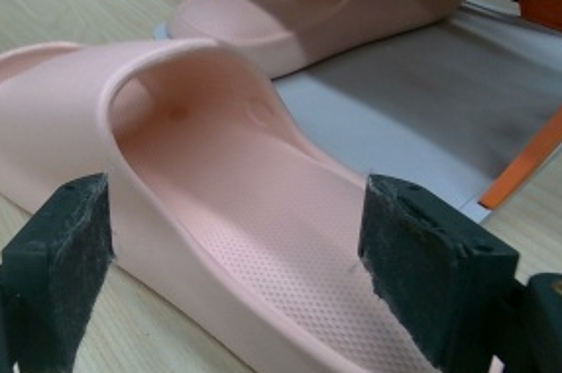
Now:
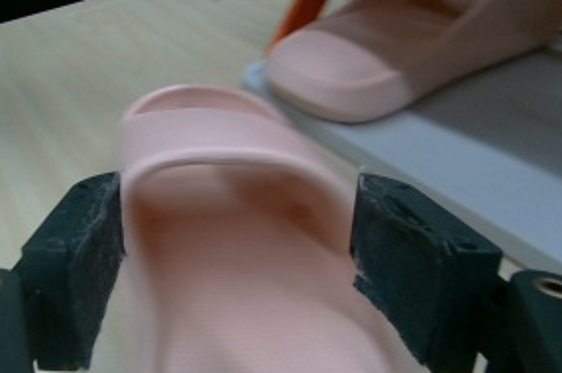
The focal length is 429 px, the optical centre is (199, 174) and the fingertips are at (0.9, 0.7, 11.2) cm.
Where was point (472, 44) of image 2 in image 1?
[369, 12]
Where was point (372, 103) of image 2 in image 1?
[268, 62]
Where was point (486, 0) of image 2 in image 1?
out of view
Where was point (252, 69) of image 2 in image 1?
[161, 27]
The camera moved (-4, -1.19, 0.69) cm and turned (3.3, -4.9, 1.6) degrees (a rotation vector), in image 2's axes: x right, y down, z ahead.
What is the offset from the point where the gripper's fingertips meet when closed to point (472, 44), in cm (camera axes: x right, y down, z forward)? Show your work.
Same point in image 1: (369, 12)
Lens distortion: small
With the camera's turn undone = (369, 12) rotated by (-3.3, 4.9, -1.6) degrees = (405, 29)
Disparity in x = 405 − 472 = -67 px
Pixels from centre = 405 − 199 = 206 px
Depth = (focal length × move right − pixels from centre × move ahead) ÷ disparity = (429 × (-4) − 206 × 0.69) ÷ (-67) = (-1716 − 142.14) ÷ (-67) = -1858.14 ÷ (-67) = 27.7 cm
Right of the camera ≈ 17.8 cm
Down from the camera ≈ -8.5 cm
From the fingertips = (right, down, depth) − fingertips = (17.8, -8.5, 27.7) − (0.9, 0.7, 11.2) = (16.9, -9.2, 16.5) cm
Between the fingers? no
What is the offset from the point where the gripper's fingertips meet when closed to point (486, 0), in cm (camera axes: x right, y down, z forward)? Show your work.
Same point in image 1: out of view, so can't triangulate
Estimated depth ≈ 25.9 cm
Right of the camera ≈ 17.5 cm
Down from the camera ≈ -10.6 cm
From the fingertips = (right, down, depth) − fingertips = (17.5, -10.6, 25.9) − (0.9, 0.7, 11.2) = (16.6, -11.3, 14.7) cm
Between the fingers? no
